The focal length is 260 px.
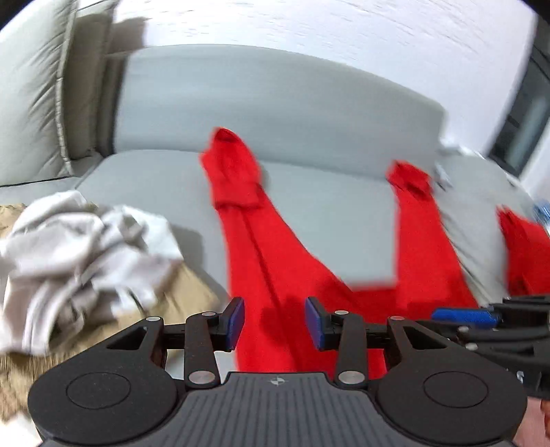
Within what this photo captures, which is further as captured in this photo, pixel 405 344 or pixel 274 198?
pixel 274 198

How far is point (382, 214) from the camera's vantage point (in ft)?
1.559

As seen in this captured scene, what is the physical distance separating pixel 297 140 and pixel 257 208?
0.241 metres

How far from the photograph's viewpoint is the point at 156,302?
23.0cm

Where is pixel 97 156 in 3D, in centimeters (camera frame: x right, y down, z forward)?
(-45.4, -21.1, 50.2)

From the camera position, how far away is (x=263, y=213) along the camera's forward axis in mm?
404

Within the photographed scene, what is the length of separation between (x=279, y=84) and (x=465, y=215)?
20.47 inches

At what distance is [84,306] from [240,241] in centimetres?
21.5

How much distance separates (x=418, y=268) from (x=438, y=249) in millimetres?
88

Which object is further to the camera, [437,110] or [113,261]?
[437,110]

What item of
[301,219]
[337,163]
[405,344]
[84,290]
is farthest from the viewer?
[337,163]

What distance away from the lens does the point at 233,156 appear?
1.408ft

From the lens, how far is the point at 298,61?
0.459m

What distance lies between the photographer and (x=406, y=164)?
0.552 metres

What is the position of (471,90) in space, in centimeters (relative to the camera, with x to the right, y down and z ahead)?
(62.5, -47.8, 53.0)

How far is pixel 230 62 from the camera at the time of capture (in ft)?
1.502

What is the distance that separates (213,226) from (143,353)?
31.7 centimetres

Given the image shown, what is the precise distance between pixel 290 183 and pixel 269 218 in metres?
0.129

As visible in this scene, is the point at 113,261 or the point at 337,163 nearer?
the point at 113,261

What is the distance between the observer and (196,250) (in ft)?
1.094

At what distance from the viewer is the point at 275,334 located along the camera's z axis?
250 mm

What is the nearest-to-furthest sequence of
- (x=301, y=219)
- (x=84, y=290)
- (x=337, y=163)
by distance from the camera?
(x=84, y=290)
(x=301, y=219)
(x=337, y=163)

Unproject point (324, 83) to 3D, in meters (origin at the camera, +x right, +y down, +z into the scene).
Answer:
(0.105, -0.345, 0.482)
